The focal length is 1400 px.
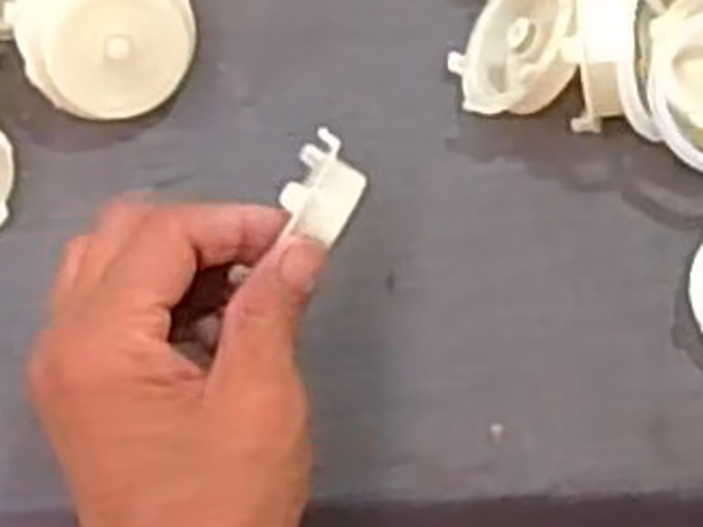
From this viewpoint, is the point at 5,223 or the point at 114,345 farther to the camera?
the point at 5,223

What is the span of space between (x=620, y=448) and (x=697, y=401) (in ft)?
0.099

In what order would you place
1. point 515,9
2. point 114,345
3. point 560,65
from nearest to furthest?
point 114,345 → point 560,65 → point 515,9

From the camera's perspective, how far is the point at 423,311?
477 millimetres

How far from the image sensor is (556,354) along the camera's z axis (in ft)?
1.536

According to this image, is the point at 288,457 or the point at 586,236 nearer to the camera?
the point at 288,457

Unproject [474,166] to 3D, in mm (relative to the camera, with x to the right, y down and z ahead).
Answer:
(43, -34, 491)

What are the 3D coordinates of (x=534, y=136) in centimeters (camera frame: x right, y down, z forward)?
(6.5, -4.5, 49.5)

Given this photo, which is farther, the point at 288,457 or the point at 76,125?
the point at 76,125

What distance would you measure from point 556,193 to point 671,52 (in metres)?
0.063

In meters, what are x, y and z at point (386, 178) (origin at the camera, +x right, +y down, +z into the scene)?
(0.012, -0.030, 0.491)

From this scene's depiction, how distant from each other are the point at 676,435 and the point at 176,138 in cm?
20.7

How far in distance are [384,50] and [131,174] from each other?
0.103 meters

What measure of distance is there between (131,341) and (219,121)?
0.154 m

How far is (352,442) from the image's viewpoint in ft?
1.541

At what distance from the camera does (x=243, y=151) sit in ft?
1.658

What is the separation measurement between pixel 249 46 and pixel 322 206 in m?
0.126

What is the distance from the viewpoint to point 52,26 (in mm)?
483

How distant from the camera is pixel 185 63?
50.0 cm

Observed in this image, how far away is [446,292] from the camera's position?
477mm

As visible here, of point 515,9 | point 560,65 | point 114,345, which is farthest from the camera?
point 515,9

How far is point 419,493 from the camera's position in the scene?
0.458 meters

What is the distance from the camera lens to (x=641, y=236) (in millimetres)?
476
